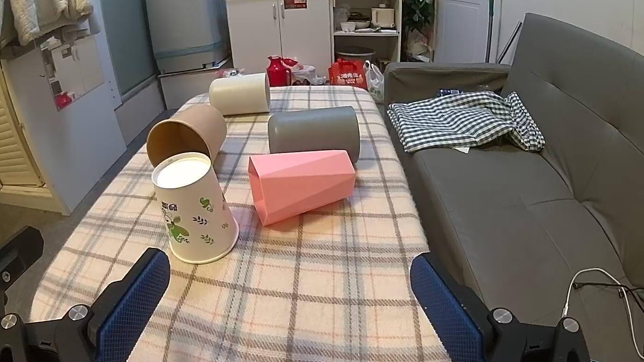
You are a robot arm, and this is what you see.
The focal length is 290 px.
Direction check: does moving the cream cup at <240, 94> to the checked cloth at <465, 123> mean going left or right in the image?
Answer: right
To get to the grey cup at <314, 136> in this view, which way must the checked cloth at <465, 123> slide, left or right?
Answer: left
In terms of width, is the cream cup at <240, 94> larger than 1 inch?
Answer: yes
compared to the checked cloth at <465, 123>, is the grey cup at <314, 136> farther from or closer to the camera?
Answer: closer
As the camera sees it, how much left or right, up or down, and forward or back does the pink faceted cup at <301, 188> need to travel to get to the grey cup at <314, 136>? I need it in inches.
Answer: right by 0.6 inches; up by 2.1 inches; forward by 2.4 inches
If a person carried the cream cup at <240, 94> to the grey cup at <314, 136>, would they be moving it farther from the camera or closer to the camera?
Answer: closer
